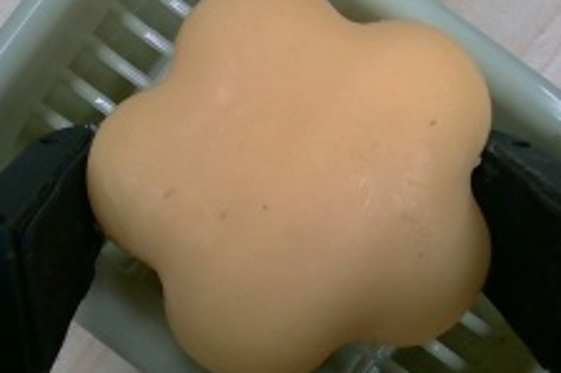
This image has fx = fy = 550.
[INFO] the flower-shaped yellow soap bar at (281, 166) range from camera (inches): 3.0
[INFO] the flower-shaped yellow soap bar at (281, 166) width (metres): 0.056
